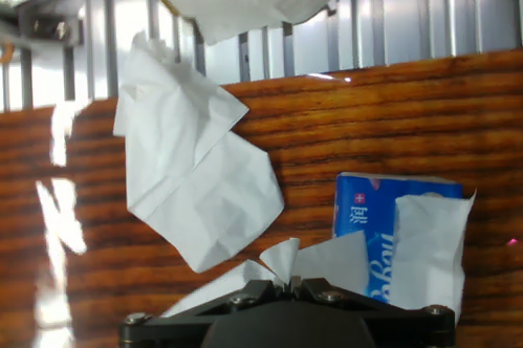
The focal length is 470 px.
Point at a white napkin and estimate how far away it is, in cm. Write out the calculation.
Pixel: (204, 196)
Edge pixels: (119, 95), (264, 230)
Size in pixels = √((264 − 119)² + (230 − 95)²) = 198 px
Actual size ≈ 17.3 cm
Distance from the camera = focal length × actual size ÷ size in pixels = 470 × 17.3 ÷ 198 = 41.1 cm
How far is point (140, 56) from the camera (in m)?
0.379
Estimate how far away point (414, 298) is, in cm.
34.2
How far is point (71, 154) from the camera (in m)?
0.425
